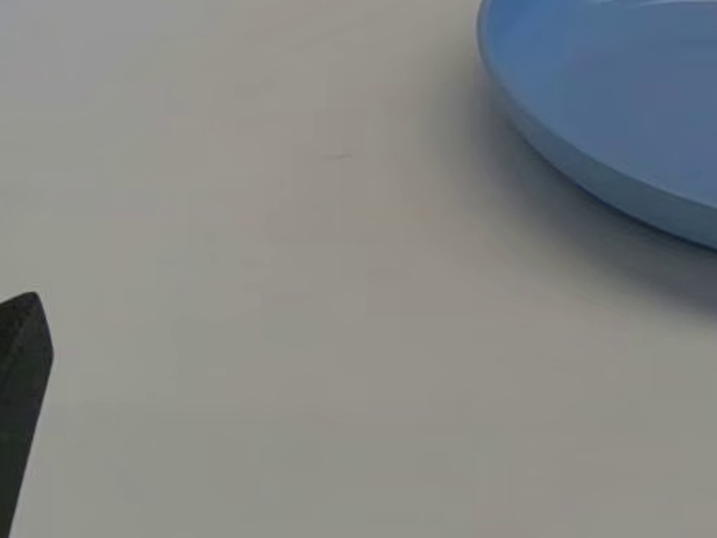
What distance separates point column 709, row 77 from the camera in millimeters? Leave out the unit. 365
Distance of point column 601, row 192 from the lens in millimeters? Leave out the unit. 297
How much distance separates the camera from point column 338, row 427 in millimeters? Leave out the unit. 247
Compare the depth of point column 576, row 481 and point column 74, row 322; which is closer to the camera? point column 576, row 481
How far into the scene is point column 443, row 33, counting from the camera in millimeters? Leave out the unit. 407
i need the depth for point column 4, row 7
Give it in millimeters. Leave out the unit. 429
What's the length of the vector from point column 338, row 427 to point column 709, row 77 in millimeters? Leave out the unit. 200
